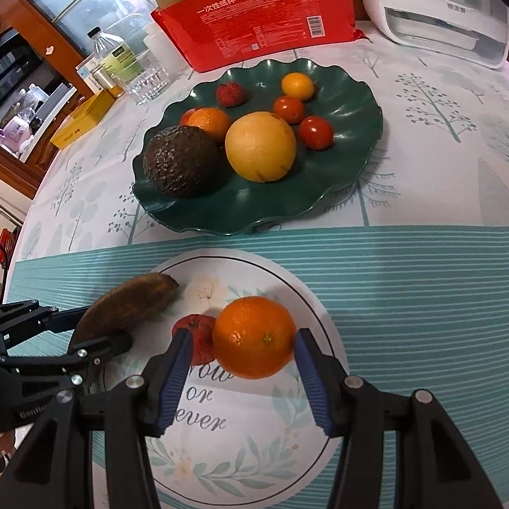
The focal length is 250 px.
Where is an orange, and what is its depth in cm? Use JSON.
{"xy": [254, 336], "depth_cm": 11.6}
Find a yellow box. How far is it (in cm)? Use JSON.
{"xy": [81, 121], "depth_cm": 39.8}
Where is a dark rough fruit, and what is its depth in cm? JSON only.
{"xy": [181, 160], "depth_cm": 16.5}
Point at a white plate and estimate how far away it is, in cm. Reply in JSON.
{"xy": [266, 415], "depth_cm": 13.5}
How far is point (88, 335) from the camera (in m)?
0.17
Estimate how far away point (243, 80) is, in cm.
23.8
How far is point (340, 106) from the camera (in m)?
0.18
